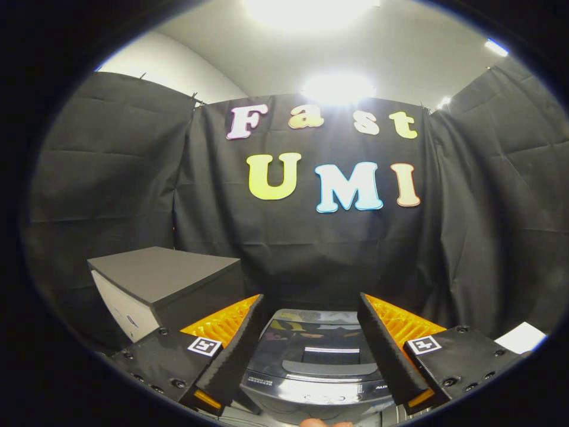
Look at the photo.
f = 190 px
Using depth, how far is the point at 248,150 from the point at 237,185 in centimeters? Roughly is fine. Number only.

27

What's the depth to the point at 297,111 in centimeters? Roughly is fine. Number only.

118

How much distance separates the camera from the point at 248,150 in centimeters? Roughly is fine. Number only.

116

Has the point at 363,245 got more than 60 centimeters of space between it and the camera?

yep

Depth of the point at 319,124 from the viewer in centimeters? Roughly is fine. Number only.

113

